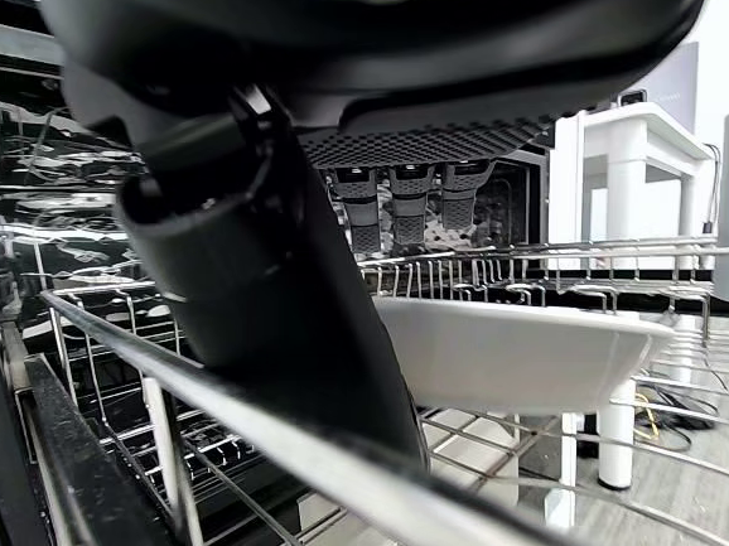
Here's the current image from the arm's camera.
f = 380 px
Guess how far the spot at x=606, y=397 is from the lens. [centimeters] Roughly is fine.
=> approx. 11 centimeters
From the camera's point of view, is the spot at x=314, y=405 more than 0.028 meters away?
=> yes
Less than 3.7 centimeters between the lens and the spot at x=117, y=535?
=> no
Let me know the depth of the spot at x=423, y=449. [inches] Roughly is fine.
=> approx. 3 inches
